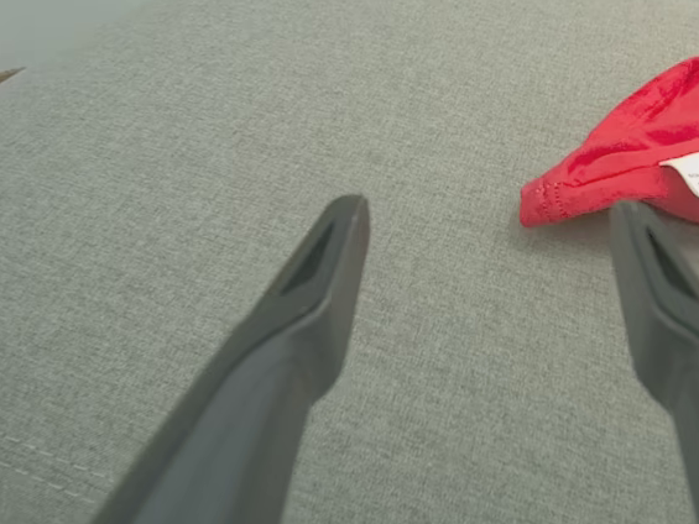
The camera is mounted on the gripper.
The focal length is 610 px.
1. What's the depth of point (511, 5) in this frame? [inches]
14.8
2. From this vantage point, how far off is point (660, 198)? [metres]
0.215
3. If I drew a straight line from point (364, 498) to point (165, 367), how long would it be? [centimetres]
8.1
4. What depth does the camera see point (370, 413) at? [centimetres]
21.0
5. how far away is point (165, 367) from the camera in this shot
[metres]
0.224
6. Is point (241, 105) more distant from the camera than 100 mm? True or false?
true
